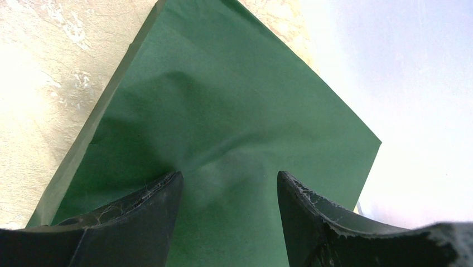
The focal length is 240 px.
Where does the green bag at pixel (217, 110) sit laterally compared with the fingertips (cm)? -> Left: 0.7 centimetres.
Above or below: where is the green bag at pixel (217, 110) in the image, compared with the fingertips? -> Above.
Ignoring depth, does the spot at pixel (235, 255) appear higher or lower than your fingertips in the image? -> Lower.
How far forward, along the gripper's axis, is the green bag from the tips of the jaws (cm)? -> 3.7 centimetres.
